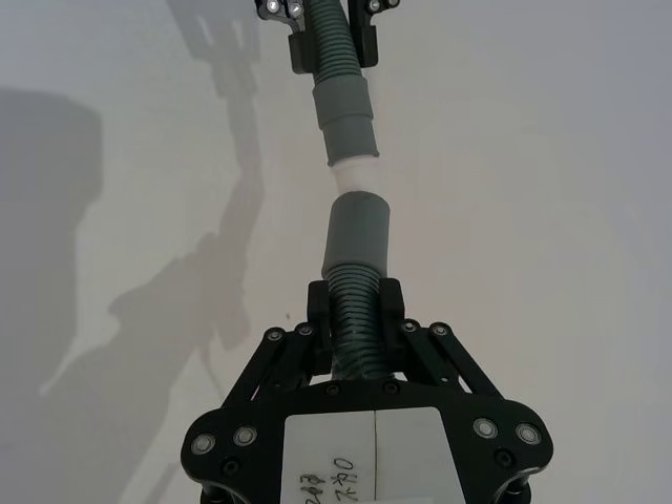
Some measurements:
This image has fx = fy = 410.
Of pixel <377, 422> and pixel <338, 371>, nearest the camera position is pixel <377, 422>.
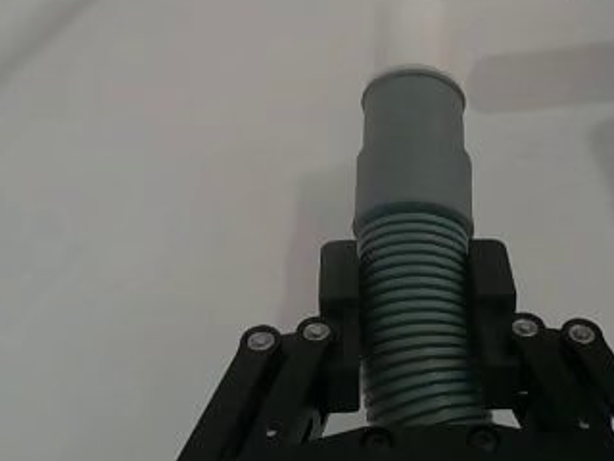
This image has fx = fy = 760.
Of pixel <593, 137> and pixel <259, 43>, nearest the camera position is pixel <593, 137>.
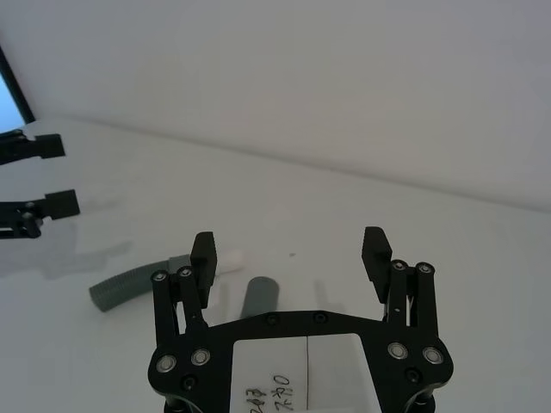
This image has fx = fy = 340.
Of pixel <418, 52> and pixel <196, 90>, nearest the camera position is pixel <418, 52>.
